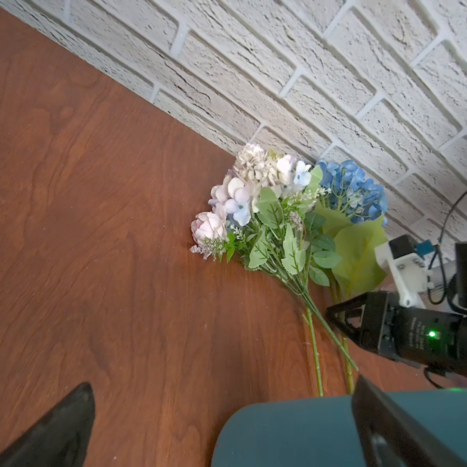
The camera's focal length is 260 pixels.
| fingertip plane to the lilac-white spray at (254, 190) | 24 centimetres |
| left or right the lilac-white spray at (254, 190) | Right |
